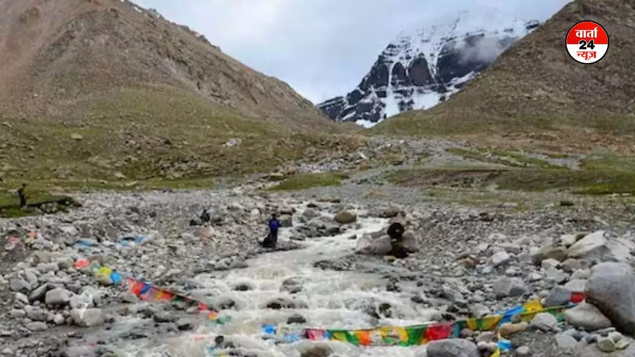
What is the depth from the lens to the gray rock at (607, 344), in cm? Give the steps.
Edges: (596, 344), (615, 344)
True span across the line of sight ≈ 33.9 cm
Apparent span = 615 − 596 = 19 px
Focal length ≈ 700 px
Depth = focal length × true span ÷ apparent span = 700 × 33.9 ÷ 19 = 1248.9 cm
